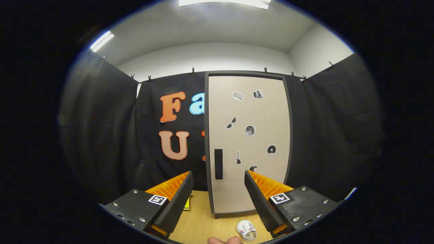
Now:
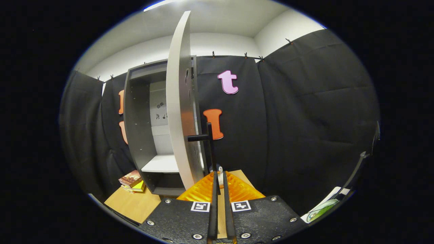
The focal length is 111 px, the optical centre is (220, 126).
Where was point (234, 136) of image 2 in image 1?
hidden
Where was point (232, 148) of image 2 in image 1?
hidden
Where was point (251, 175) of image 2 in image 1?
hidden
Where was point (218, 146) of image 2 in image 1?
hidden
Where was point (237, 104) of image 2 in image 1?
hidden
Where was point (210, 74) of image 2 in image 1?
hidden
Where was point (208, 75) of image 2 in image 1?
hidden
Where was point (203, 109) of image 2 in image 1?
hidden
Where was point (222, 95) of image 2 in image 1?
hidden
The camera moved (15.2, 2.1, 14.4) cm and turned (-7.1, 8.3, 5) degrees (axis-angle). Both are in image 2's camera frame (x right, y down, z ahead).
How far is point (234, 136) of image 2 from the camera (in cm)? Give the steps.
Match in image 1: hidden, so can't triangulate
Estimated depth ≈ 55.2 cm
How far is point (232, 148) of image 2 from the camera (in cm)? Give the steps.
Match in image 1: hidden, so can't triangulate
Estimated depth ≈ 55.5 cm
